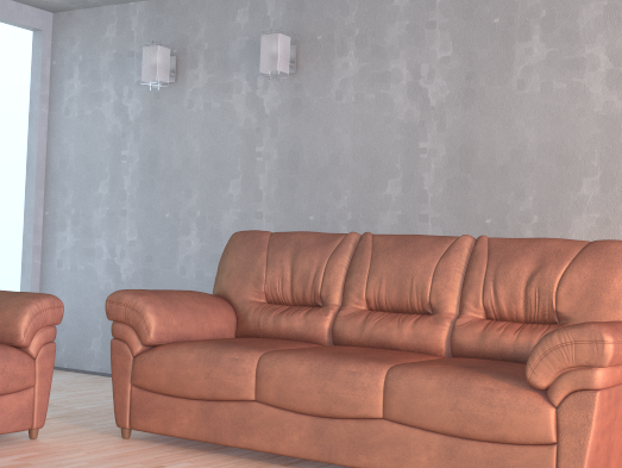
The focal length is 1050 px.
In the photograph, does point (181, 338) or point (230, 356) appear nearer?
point (230, 356)

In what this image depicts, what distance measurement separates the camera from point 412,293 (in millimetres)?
4672

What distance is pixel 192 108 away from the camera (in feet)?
21.7

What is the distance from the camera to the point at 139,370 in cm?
450

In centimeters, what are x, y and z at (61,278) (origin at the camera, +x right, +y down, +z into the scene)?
(-171, 30, 708)

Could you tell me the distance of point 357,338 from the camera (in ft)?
15.3

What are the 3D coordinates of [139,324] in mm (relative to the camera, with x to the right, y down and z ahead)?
(-741, 392, 4521)

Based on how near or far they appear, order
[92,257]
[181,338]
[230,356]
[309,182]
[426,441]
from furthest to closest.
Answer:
[92,257] > [309,182] > [181,338] > [230,356] > [426,441]

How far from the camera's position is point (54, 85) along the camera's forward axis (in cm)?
719

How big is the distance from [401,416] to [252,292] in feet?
4.50

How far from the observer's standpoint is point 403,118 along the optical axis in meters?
5.89

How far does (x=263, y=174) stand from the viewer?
249 inches

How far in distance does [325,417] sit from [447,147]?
214 centimetres

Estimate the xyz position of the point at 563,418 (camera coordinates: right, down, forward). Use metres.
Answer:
(0.83, 0.61, 3.63)

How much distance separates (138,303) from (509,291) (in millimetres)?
1565

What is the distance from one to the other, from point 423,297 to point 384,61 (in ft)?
5.93

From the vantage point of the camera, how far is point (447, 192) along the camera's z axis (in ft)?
18.8

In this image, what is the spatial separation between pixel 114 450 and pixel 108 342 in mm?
2616

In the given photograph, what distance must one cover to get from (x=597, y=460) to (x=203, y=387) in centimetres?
155

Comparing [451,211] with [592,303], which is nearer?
[592,303]

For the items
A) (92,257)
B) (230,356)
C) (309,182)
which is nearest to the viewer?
(230,356)

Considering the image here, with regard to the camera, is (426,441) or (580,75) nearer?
(426,441)

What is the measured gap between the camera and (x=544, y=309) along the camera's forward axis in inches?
173
